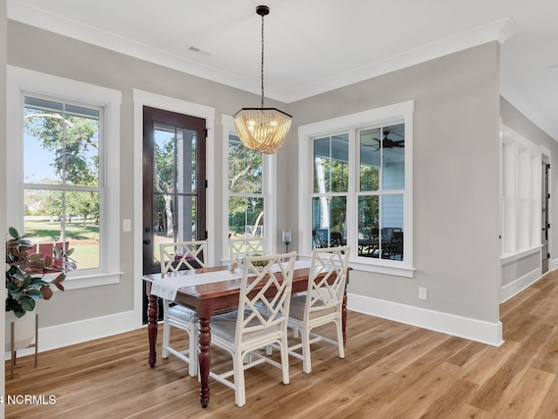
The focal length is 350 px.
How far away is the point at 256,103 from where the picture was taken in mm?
4901

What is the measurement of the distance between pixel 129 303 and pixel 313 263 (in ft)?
7.13

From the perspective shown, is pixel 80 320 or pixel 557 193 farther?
pixel 557 193

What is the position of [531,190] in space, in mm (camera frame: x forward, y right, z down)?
(5961, 4283, -316)

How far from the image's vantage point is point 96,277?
11.3ft

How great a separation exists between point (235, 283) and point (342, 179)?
2.71 meters

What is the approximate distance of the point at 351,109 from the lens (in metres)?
4.54

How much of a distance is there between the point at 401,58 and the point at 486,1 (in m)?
1.13

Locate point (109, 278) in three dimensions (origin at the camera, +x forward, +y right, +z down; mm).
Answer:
(3544, -1698, 687)

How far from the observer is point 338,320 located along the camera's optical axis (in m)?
2.98

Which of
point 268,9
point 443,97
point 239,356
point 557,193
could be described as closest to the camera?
point 239,356

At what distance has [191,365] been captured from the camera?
8.78ft

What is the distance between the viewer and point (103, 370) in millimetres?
2781

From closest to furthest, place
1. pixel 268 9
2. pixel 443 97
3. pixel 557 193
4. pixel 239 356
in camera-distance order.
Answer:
pixel 239 356 → pixel 268 9 → pixel 443 97 → pixel 557 193

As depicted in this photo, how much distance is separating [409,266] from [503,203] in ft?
7.10

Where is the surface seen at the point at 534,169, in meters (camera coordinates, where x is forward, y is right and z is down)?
(6.10, 4.45, -0.70)

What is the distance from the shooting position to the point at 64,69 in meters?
3.29

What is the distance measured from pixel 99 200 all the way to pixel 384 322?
132 inches

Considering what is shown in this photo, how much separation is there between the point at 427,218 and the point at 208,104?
9.54ft

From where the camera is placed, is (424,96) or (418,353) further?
(424,96)

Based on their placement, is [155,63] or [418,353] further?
[155,63]

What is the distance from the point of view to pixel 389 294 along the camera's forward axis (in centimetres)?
415

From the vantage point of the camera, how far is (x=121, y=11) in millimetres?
3090
